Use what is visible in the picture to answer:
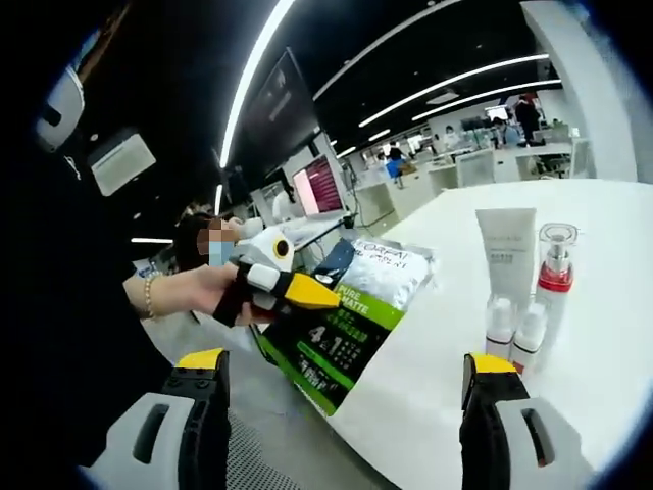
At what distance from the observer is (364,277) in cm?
18.6

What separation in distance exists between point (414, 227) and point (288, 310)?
2.247 ft

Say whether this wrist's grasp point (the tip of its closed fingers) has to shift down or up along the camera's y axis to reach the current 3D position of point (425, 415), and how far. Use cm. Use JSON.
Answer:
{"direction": "down", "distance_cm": 12.8}

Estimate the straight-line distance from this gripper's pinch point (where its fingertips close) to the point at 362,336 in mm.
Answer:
25

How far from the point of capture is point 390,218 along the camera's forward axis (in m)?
3.762

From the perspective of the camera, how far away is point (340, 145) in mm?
5090

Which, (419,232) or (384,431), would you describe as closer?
(384,431)

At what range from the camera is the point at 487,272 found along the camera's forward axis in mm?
356

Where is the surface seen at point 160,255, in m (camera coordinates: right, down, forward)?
(-4.146, 0.032, 3.717)

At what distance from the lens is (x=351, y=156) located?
5.187 meters

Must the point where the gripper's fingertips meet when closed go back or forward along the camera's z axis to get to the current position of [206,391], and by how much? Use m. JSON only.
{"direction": "back", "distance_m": 0.067}

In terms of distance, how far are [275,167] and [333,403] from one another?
97.8 centimetres

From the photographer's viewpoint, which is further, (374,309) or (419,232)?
(419,232)

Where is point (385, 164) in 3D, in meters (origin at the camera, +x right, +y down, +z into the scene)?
(0.721, -1.412, 3.140)

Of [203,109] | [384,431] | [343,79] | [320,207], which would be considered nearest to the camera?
[384,431]

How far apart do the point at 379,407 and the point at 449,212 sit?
755mm

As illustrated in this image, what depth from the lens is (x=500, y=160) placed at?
5.371 ft

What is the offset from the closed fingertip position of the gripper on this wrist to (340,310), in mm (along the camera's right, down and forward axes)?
(-11, -8, 48)

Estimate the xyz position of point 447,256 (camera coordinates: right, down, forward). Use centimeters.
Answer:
(26.5, 0.6, 48.2)

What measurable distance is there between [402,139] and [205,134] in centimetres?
448.8

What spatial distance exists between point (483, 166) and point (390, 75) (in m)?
3.092

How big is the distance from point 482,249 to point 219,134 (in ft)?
12.773

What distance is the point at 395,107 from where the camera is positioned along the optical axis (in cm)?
439.6

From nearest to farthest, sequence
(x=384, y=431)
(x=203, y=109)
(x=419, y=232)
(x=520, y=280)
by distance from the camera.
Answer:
(x=520, y=280) → (x=384, y=431) → (x=419, y=232) → (x=203, y=109)

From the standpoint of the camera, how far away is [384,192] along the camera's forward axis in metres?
3.800

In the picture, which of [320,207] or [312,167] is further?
[320,207]

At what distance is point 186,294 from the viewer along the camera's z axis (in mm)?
233
